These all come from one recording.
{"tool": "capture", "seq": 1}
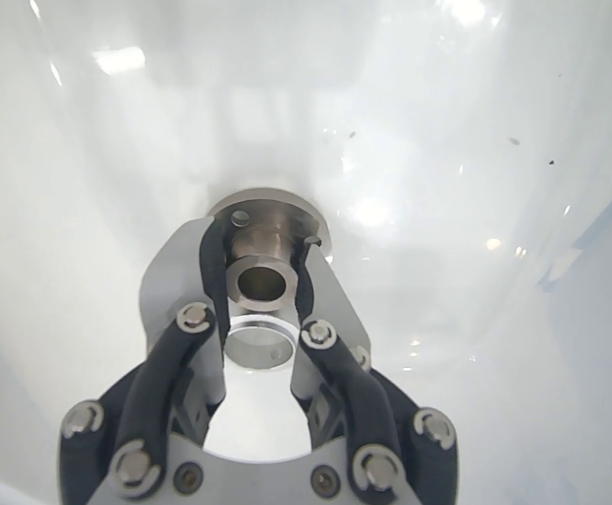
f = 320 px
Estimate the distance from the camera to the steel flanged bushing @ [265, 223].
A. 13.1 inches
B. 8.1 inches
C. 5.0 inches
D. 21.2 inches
C.
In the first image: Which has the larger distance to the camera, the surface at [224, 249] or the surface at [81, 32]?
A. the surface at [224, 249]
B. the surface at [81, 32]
A.
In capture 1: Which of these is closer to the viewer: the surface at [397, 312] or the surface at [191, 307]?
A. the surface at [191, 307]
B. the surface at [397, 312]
A.
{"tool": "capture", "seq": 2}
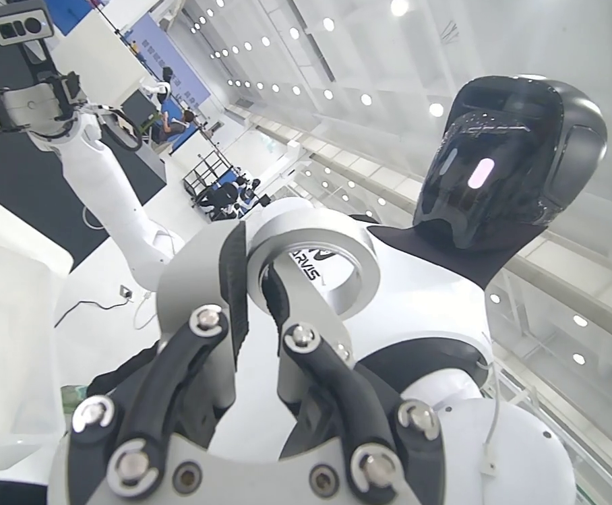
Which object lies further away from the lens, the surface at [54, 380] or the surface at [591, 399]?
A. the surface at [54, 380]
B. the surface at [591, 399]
B.
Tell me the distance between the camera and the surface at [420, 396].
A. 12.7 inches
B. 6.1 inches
A.
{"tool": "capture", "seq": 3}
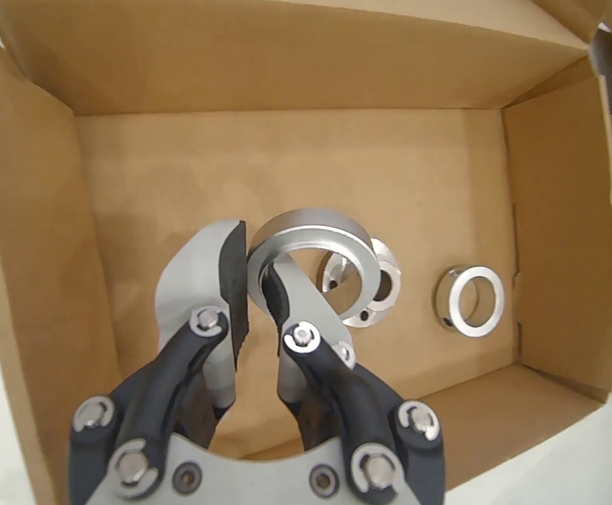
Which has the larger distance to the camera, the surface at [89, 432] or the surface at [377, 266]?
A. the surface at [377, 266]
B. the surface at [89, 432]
A.
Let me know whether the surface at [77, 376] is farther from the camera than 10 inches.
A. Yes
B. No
B.
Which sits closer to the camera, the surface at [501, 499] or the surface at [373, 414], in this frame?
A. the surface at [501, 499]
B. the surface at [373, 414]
B.
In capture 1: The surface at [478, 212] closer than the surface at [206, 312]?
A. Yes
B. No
B.
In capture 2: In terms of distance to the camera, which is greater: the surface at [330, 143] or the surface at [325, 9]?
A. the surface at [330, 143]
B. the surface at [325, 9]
A.
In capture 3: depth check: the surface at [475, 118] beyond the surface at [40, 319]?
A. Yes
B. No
A.
